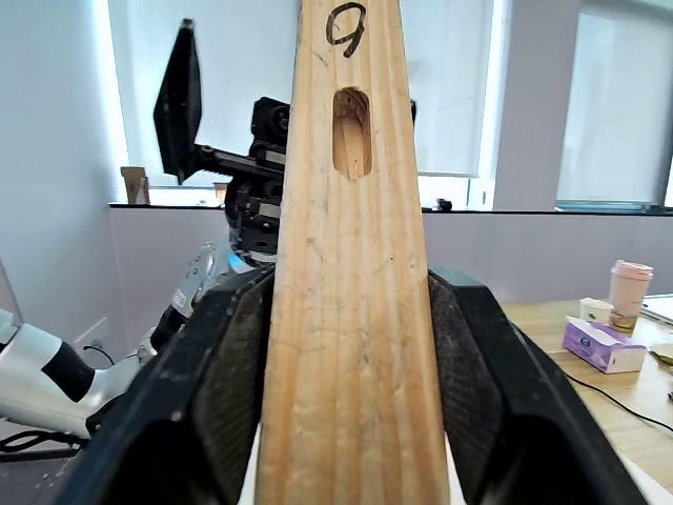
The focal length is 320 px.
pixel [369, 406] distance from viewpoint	6.8 centimeters
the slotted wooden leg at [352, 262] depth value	8.1 centimeters
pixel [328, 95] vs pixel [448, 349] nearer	Pixel [448, 349]
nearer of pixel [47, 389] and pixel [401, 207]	Pixel [401, 207]
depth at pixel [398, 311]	7.7 centimeters
